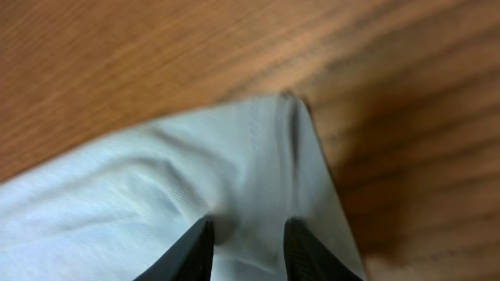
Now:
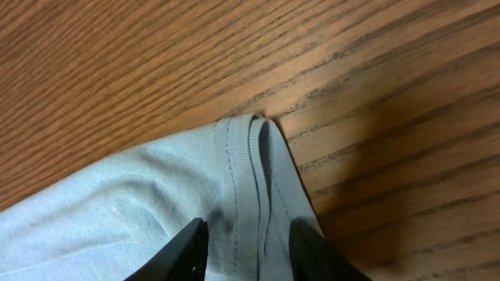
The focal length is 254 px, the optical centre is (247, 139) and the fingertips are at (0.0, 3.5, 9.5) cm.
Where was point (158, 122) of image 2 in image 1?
[165, 93]
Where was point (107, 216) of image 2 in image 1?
[115, 194]
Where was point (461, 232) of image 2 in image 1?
[459, 214]
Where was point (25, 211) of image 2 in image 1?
[25, 186]
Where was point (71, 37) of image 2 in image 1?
out of view
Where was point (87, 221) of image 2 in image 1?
[93, 198]
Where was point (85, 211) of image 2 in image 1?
[91, 187]
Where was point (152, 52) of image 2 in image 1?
[158, 16]
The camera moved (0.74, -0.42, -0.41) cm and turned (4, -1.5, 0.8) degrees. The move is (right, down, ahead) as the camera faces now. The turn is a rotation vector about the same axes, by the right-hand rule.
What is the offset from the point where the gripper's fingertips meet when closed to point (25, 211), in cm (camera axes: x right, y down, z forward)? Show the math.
In image 1: (25, 186)
Lens distortion: small
Corrected for the turn = (25, 186) rotated by (-4, 1.5, -0.8) degrees = (34, 206)
Disparity in x = 34 - 25 = 9 px, too small to triangulate
Depth by eye ~ 15.1 cm
Right of the camera ~ -13.4 cm
Down from the camera ~ 4.3 cm
Offset = (right, down, depth) - fingertips = (-13.4, 4.3, 15.1) - (0.0, 3.5, 9.5) = (-13.4, 0.8, 5.6) cm
Would the fingertips close on that exact spot? no
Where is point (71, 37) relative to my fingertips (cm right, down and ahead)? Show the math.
In image 1: out of view, so can't triangulate
Depth by eye ~ 12.9 cm
Right of the camera ~ -9.1 cm
Down from the camera ~ -5.3 cm
Offset = (right, down, depth) - fingertips = (-9.1, -5.3, 12.9) - (0.0, 3.5, 9.5) = (-9.1, -8.8, 3.4) cm
Would the fingertips close on that exact spot? no
